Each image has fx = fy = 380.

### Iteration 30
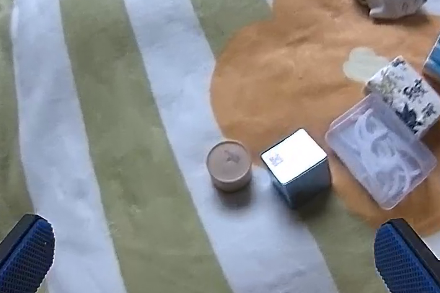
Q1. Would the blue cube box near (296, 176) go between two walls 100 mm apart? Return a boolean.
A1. true


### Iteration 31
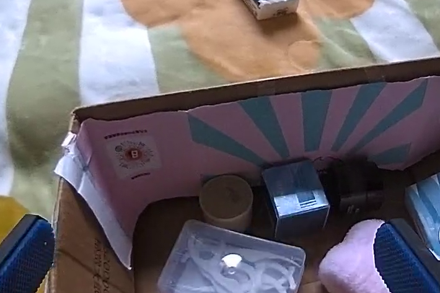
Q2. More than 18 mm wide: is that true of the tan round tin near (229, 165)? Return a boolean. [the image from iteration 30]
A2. true

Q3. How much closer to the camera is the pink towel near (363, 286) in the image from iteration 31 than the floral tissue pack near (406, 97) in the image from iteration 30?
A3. 89 mm

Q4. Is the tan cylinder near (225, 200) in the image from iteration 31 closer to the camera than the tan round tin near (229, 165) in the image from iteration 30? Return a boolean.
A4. true

